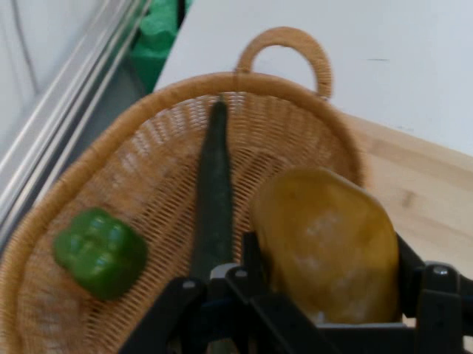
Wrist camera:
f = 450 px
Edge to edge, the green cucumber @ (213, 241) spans 3.5 centimeters.
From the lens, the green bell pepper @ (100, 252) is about 37.5 centimeters away.
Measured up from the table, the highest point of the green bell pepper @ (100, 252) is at 8.3 centimeters.
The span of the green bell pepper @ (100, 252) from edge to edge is 8.1 centimeters.
